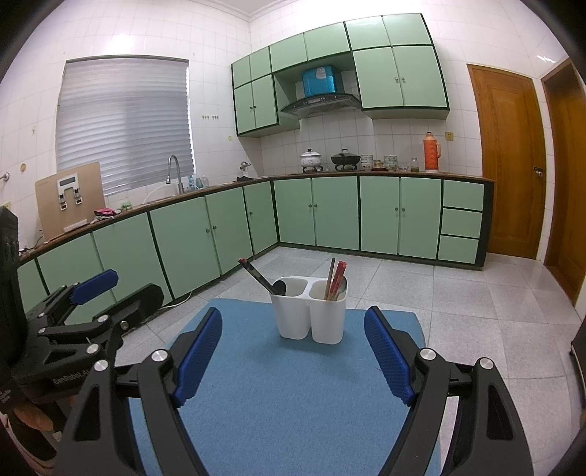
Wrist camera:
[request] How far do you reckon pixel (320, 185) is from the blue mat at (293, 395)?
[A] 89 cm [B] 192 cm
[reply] [B]
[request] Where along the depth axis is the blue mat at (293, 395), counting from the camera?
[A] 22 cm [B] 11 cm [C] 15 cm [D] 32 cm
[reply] [D]
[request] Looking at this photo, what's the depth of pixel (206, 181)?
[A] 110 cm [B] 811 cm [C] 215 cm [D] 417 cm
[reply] [C]
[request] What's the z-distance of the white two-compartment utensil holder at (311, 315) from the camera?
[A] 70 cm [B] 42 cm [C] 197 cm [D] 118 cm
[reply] [B]
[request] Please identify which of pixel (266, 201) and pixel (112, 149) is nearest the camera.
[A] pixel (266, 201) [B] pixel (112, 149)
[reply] [B]
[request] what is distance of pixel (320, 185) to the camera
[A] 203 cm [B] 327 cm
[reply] [A]
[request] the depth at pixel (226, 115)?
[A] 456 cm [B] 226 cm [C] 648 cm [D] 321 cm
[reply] [B]
